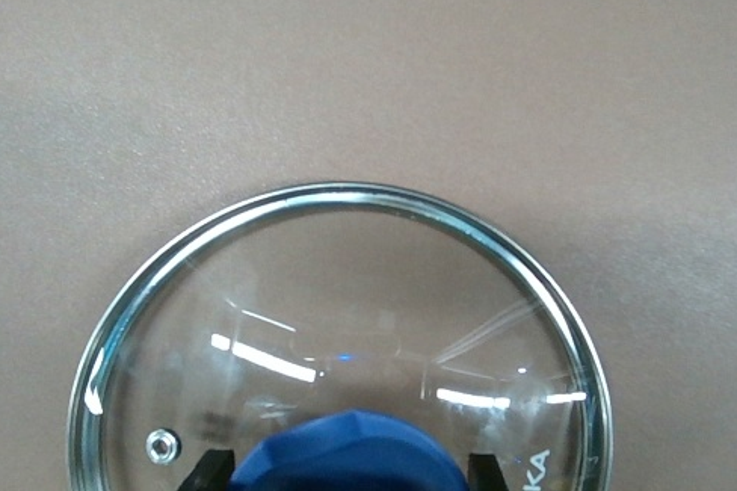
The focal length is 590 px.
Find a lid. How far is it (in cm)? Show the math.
Pixel: (313, 302)
Endpoints: (82, 360), (597, 362)
Size in the image = sqrt((597 - 82)**2 + (362 - 360)**2) = 515 px
True size ~ 16.0 cm
Distance = focal length * true size / size in the image = 590 * 16.0 / 515 = 18.3 cm
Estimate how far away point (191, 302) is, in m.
0.181
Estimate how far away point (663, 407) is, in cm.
19.7
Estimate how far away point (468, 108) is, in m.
0.185
